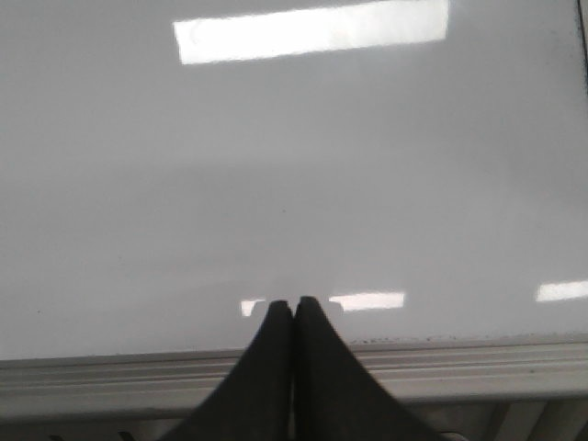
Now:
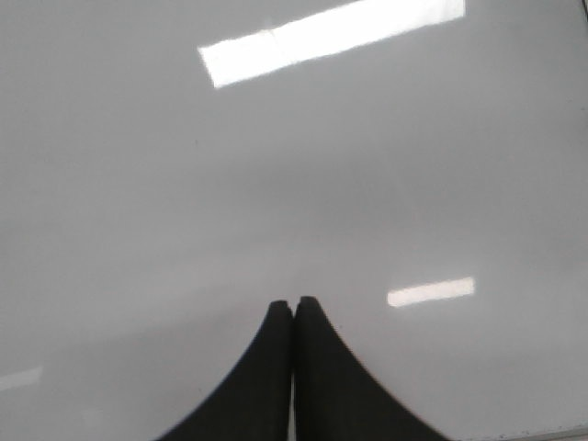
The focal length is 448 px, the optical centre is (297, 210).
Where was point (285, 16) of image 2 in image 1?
out of view
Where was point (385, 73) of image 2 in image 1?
out of view
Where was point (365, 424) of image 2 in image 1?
on the gripper
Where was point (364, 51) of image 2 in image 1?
out of view
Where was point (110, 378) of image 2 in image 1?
[17, 243]
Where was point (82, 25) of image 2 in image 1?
out of view
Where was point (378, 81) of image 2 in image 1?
out of view
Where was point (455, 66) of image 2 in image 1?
out of view
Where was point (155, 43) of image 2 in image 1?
out of view
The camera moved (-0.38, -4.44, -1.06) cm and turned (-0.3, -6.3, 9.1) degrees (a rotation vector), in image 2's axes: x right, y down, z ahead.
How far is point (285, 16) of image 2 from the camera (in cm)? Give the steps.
Match in image 1: out of view, so can't triangulate
Estimated depth ~ 19.6 cm
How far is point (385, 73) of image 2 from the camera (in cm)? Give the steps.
Match in image 1: out of view, so can't triangulate
Estimated depth ~ 18.7 cm
